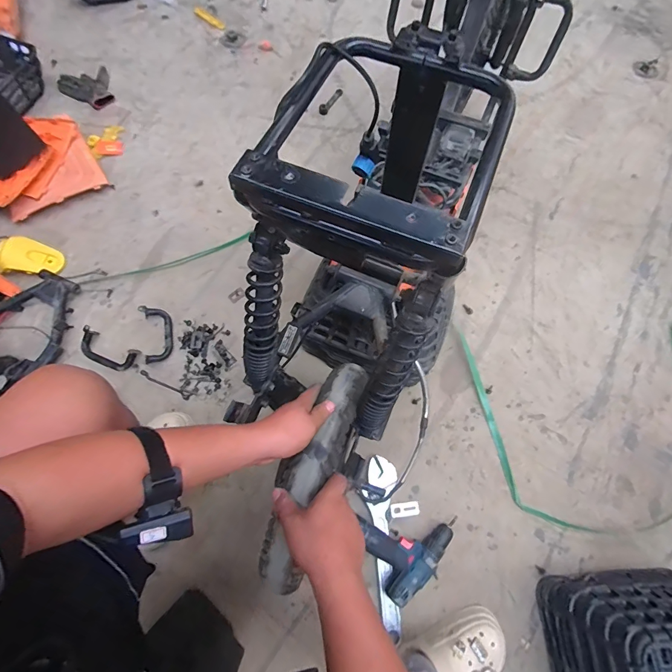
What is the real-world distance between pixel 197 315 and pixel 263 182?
0.718 meters

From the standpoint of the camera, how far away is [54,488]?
0.332 meters

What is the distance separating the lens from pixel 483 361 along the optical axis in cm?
95.4

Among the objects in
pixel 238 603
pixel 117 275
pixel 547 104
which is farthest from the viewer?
pixel 547 104

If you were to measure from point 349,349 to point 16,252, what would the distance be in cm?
89.3

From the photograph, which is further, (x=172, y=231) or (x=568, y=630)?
(x=172, y=231)

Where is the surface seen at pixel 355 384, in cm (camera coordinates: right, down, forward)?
(3.1, 7.5, 59.5)

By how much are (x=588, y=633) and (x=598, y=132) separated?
1.350m

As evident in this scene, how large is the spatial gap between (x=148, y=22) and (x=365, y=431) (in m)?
1.667

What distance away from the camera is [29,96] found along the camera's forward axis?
121.9 cm

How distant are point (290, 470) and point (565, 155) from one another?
1269 millimetres

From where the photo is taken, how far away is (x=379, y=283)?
698mm

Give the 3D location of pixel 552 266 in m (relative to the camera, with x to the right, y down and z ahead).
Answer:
(0.602, -0.193, 1.059)

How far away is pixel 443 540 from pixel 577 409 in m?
0.450

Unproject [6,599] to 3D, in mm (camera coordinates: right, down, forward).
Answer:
(-322, 258, 373)

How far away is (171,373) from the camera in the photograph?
36.72 inches

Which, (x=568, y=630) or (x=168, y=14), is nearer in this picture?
(x=568, y=630)

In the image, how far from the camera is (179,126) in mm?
1095

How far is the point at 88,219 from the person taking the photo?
110.1 centimetres

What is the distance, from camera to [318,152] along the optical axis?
118.0 centimetres

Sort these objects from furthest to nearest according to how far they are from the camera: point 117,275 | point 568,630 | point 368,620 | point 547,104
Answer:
point 547,104, point 117,275, point 568,630, point 368,620

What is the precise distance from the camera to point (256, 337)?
53.1 cm

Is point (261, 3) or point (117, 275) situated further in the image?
point (261, 3)
